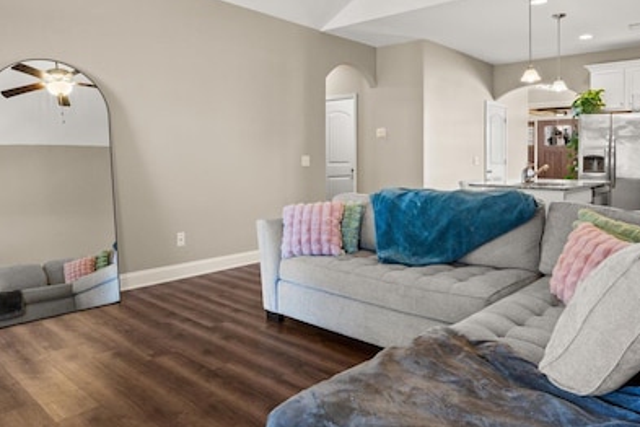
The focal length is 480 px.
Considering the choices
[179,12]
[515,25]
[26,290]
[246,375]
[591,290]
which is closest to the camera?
[591,290]

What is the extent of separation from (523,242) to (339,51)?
4149mm

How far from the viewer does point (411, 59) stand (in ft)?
20.6

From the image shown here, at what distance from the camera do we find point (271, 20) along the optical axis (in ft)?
17.4

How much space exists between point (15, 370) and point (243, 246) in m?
2.62

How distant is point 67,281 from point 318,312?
2.07 m

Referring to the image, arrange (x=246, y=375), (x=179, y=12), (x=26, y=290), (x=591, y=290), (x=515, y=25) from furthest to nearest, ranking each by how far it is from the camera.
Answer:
(x=515, y=25) > (x=179, y=12) > (x=26, y=290) > (x=246, y=375) > (x=591, y=290)

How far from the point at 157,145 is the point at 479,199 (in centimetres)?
300

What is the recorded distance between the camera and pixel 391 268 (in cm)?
295

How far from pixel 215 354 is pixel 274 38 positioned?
12.1 feet

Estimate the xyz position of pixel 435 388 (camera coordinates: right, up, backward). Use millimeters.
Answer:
(310, -456, -1319)

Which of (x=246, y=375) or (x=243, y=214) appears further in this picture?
(x=243, y=214)

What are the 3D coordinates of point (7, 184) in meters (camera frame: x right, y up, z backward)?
(-2.31, 0.23, -3.76)

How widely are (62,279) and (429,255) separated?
2.79m

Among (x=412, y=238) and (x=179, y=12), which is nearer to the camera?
(x=412, y=238)

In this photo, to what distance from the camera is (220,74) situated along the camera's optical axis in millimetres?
4906

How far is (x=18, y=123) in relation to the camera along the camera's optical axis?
3.78 metres

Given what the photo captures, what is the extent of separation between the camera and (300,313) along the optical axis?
3238 millimetres

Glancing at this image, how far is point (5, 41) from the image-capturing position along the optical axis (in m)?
3.65

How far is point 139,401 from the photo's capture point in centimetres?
245

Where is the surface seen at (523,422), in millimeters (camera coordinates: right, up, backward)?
(473, -477, -1145)

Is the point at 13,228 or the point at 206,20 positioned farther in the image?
the point at 206,20

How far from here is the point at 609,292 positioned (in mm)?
1217
